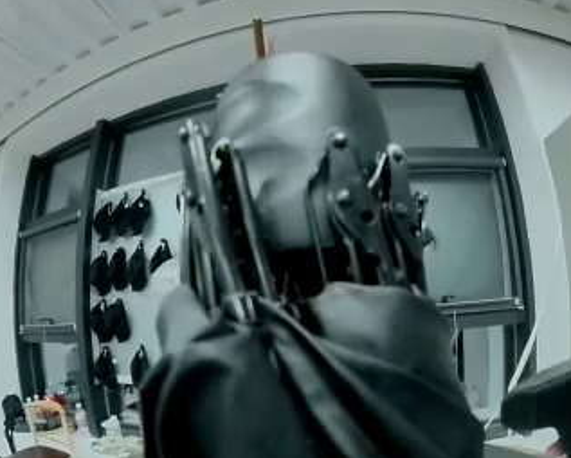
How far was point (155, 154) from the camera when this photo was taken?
75.55 inches

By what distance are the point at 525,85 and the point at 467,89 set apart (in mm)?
525

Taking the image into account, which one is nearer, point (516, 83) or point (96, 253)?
point (516, 83)

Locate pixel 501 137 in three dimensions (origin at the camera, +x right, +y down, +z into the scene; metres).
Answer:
(1.165, -0.577, 1.256)

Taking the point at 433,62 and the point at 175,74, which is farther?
the point at 175,74

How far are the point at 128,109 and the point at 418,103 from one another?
198.3cm

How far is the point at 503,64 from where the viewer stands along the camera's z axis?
1.192m

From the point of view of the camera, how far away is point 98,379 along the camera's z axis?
1465mm

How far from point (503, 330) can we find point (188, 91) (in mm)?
2487

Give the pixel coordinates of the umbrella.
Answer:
(319, 413)

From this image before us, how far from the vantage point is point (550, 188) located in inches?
35.72

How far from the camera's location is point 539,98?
1023 millimetres

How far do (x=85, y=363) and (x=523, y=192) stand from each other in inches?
106.87

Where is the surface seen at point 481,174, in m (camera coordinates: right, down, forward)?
(1.073, -0.361, 1.316)

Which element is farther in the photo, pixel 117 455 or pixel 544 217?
pixel 117 455

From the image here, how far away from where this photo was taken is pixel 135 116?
1.962m

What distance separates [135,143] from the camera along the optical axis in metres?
2.011

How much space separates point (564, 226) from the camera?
81.1 centimetres
